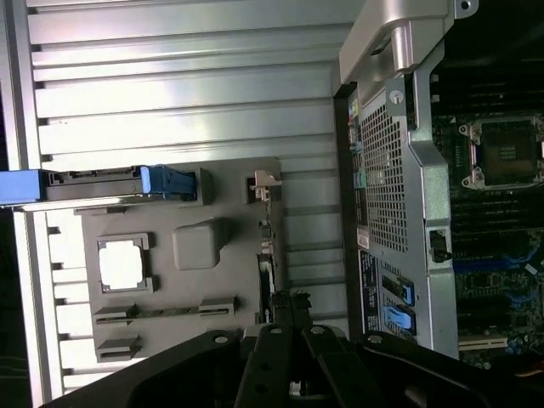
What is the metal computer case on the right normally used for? Housing computer parts
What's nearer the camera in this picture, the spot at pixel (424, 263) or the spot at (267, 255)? the spot at pixel (424, 263)
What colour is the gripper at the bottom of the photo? Black
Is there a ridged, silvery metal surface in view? Yes, there is
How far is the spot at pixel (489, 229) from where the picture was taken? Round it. around 14 in
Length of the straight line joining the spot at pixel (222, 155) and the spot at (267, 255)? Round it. around 5 in
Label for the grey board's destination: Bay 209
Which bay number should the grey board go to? The grey board should go to bay 209.
